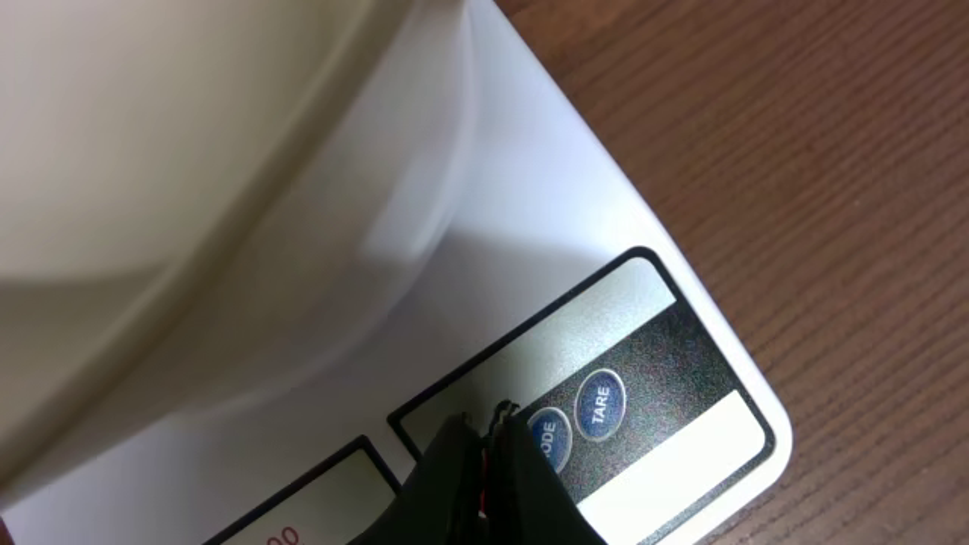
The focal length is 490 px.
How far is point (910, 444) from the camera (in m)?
0.121
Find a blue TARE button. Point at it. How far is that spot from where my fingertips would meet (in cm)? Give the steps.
Where the fingertips would meet: pixel (483, 447), depth ≈ 9.5 cm
Blue TARE button: pixel (600, 400), depth ≈ 10.6 cm
Ahead = object depth - fingertip depth = 10.6 - 9.5 = 1.1 cm
Right of the fingertips ≈ 2.5 cm
Down from the fingertips ≈ -0.6 cm
Total distance = √(ahead² + right² + down²) = √(1.1² + 2.5² + (-0.6)²) = 2.8 cm
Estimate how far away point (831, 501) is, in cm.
12.0
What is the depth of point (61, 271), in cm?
11.3
